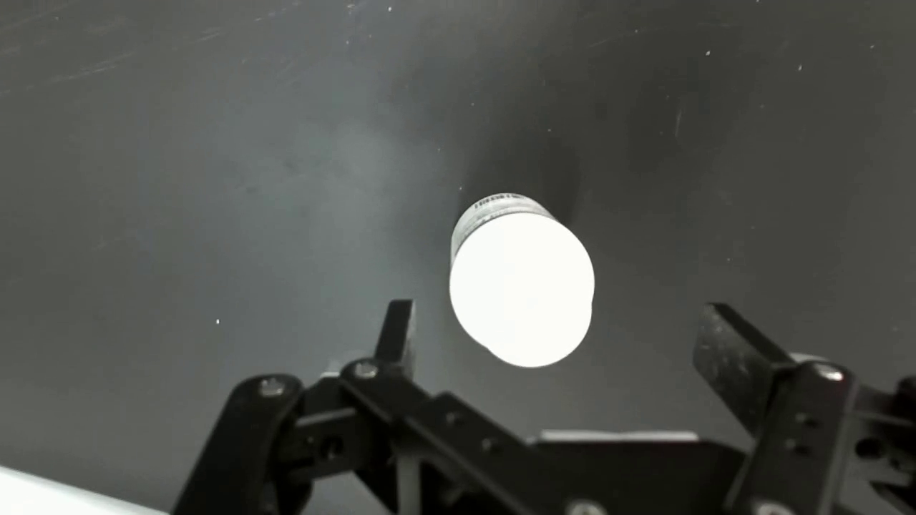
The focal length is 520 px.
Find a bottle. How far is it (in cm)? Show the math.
Position in the image: (522, 286)
Opposite edges: (449, 277), (595, 283)
Size in pixels = √((595 - 449)² + (283 - 277)²) = 146 px
Physical size ≈ 5.3 cm
Distance = focal length × physical size / size in pixels = 520 × 5.3 / 146 = 18.9 cm
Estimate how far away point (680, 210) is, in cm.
26.6
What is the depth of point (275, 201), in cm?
26.2
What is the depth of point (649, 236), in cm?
26.9
